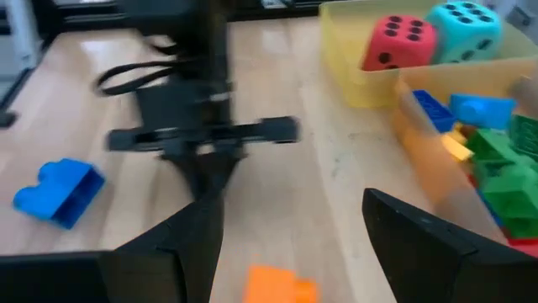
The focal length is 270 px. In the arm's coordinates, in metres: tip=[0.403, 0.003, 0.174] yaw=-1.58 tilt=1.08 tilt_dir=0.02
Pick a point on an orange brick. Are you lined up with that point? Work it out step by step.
Orange brick: pixel (282, 284)
Spot straight below the gripper: (292, 295)
Offset right in the picture ≈ -0.008 m
Offset up in the picture ≈ 0.009 m
Picture right, in the arm's axes = (cos(yaw), sin(yaw)) = (cos(-1.58), sin(-1.58)) = (-0.009, -1.000)
Picture up, in the arm's axes = (-sin(yaw), cos(yaw)) = (1.000, -0.009)
Move = offset right * picture right + offset up * picture up = -0.008 * (-0.009, -1.000) + 0.009 * (1.000, -0.009) = (0.009, 0.008) m
New position = tip + move = (0.403, 0.003) + (0.009, 0.008) = (0.412, 0.011) m
Distance to move = sqrt(0.009^2 + 0.008^2) = 0.012 m
Lined up (within 0.02 m)? 0.012 < 0.02, so yes
